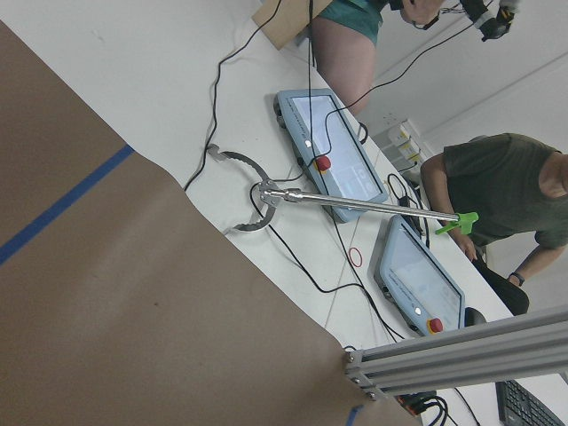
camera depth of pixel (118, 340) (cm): 37.6
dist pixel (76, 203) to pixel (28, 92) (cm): 11.8
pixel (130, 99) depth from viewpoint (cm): 63.1
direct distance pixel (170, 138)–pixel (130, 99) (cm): 8.1
